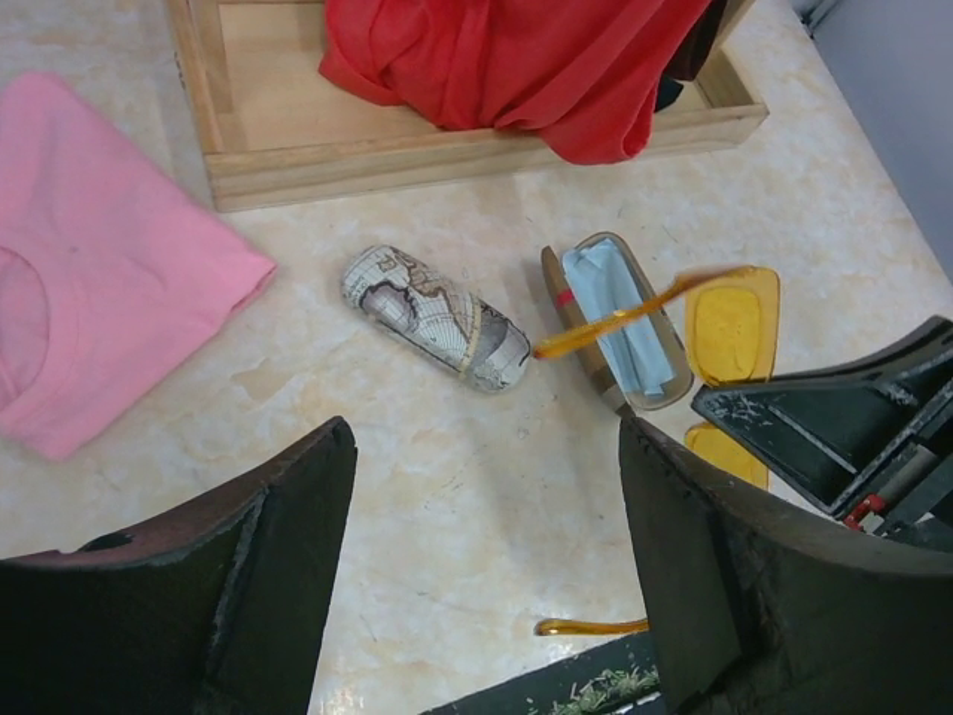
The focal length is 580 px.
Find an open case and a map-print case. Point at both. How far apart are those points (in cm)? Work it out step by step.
Open case: at (554, 283), depth ~ 46.4 cm
Map-print case: at (435, 316), depth ~ 43.6 cm
Difference across the image ~ 9.7 cm
Depth difference = 46.4 - 43.6 = 2.8 cm
Straight-line distance = sqrt(difference across the image**2 + depth difference**2) = sqrt(9.7**2 + 2.8**2) = 10.1 cm
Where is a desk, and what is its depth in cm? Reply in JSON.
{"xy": [447, 477], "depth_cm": 43.5}
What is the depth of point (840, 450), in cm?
26.7
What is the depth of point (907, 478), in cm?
24.8
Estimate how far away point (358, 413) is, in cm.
43.3
